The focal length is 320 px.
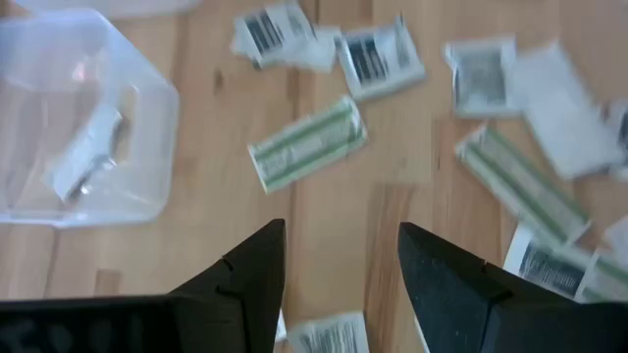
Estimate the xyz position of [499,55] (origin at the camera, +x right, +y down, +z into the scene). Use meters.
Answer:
(0.131, -0.089, 0.225)

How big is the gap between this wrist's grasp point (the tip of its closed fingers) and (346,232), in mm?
120

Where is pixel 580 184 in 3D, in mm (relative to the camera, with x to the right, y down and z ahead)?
(169, 3, 201)

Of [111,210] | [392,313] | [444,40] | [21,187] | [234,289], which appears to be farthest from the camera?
[21,187]

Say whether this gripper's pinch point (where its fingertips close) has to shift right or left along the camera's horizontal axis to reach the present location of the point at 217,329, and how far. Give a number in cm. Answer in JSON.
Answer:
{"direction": "left", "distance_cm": 2.6}

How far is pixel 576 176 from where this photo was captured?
0.660 feet

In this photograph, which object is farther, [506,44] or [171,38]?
[171,38]

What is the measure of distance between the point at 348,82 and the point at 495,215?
0.139m

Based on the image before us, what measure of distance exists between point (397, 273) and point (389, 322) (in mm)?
33

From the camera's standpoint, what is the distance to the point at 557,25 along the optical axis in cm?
22.1

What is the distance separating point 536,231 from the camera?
0.199 meters

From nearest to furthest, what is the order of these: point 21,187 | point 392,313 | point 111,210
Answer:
point 392,313, point 111,210, point 21,187

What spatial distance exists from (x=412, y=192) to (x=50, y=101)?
0.342 metres

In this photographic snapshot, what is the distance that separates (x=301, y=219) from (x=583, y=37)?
0.764 feet

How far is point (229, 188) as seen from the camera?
25.1 centimetres

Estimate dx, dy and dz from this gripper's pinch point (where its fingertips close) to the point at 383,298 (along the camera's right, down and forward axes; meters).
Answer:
(0.035, 0.062, 0.106)

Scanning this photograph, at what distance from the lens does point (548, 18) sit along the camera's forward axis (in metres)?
0.223

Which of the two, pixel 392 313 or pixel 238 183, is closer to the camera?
pixel 392 313

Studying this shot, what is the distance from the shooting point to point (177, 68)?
279mm

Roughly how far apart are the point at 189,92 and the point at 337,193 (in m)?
0.155

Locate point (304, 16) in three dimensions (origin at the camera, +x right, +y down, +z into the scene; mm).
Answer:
(-10, -135, 260)

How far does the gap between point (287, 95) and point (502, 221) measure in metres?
0.179

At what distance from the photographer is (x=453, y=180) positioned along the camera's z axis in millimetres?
219

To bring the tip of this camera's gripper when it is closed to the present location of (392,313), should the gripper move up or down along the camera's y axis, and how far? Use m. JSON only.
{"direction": "down", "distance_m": 0.071}

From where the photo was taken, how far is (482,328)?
0.062 metres

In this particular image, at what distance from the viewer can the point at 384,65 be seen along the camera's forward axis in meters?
0.240

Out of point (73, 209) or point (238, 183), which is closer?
point (238, 183)
